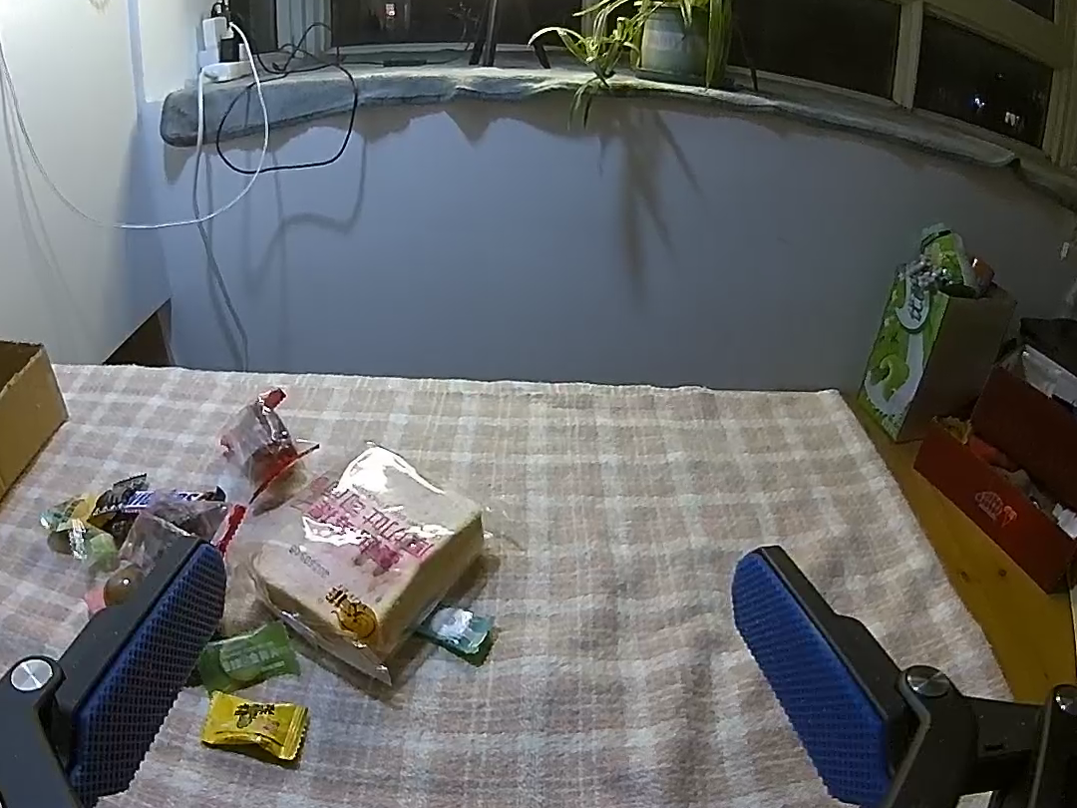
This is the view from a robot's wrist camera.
Q: If the cardboard box seen at (932, 356) were dragged vertically to the bottom of the photo, would the bottom-right quarter contain it?
Options: yes | no
A: yes
Q: Would the yellow candy seen at (268, 725) mostly fit inside a crop of the image's left half?
Options: no | yes
A: yes
Q: Suppose the arm on whichever side of the frame is closer handles the cardboard box seen at (932, 356). Is that the right-side arm?
Options: yes | no
A: yes
Q: If someone looks at this photo as it is, which side, left or right, should they search for the yellow candy seen at (268, 725)?
Options: left | right
A: left
